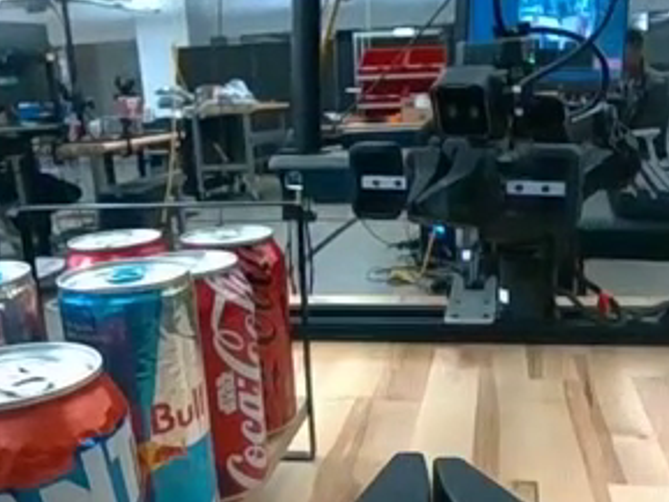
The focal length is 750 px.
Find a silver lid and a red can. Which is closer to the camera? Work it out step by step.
Silver lid: pixel (26, 373), depth ≈ 23.1 cm
Red can: pixel (223, 290), depth ≈ 35.8 cm
Depths: 23.1 < 35.8
Closer: silver lid
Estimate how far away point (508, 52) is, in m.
0.608
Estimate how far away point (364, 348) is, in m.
0.747
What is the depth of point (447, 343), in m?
0.751
